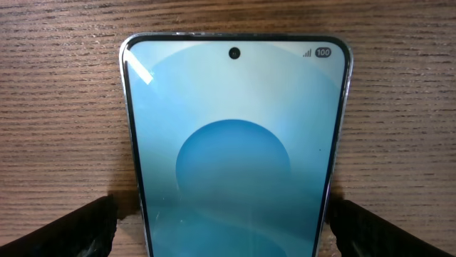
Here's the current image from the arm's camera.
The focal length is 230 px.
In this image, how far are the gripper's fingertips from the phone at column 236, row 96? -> About 48 mm
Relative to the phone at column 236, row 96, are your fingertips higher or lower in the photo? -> Lower
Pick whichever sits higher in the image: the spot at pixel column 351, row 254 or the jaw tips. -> The jaw tips
